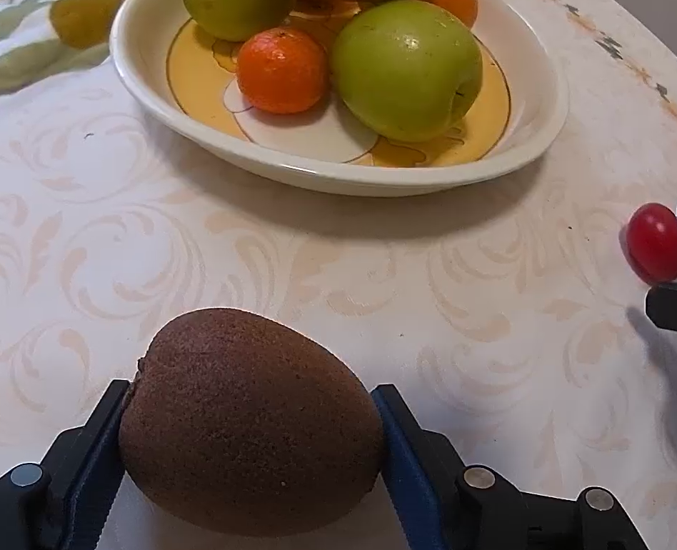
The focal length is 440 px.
Distance of point (216, 451) from the lens? It's roughly 3.1 inches from the lens.
quick q: point (350, 76) under 4 inches from the cam? True or false? False
Tell me if point (12, 429) is farther away than point (32, 70). True or false? False
